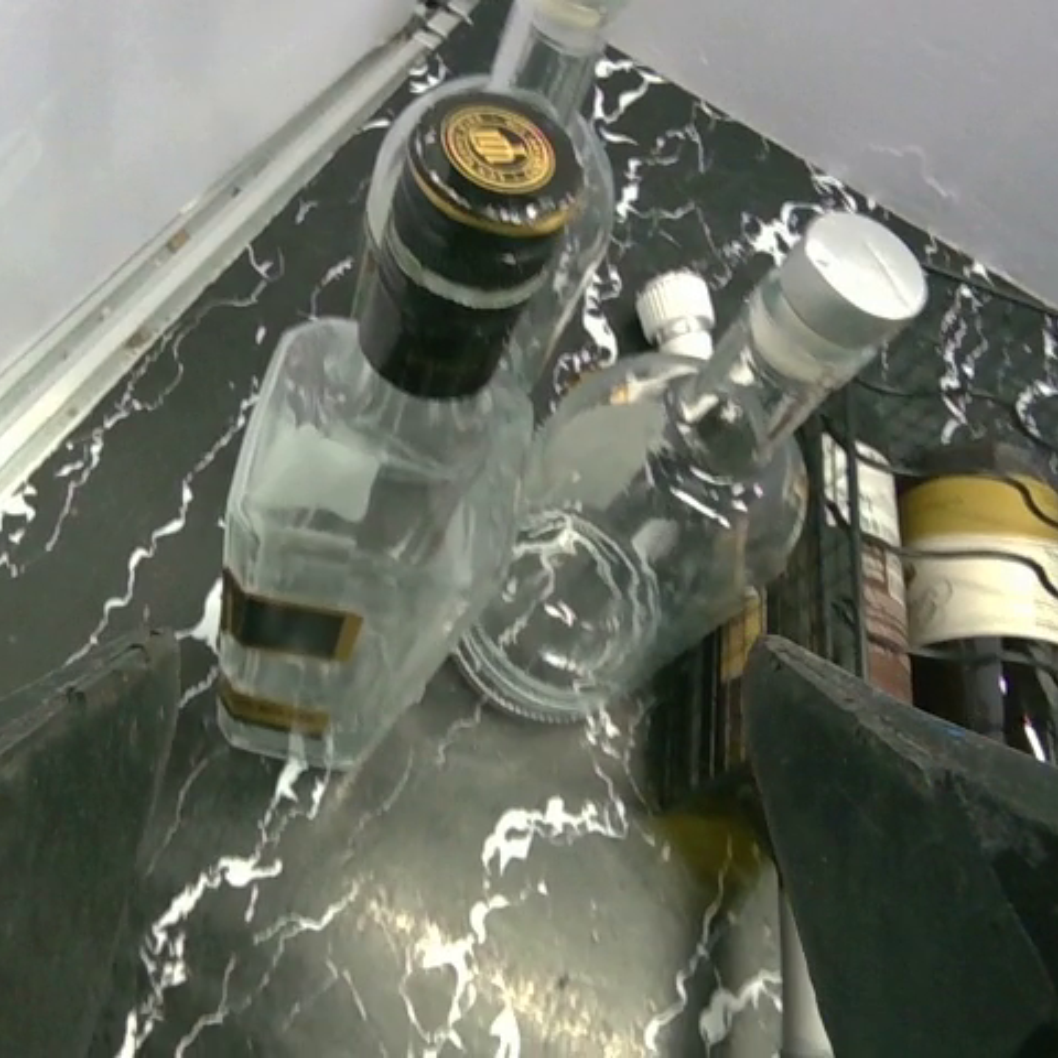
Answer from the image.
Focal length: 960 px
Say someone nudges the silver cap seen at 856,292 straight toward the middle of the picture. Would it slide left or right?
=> left
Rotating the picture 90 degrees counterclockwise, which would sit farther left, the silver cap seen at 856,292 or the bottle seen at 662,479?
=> the silver cap
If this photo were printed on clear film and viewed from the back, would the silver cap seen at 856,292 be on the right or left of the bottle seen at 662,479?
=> left
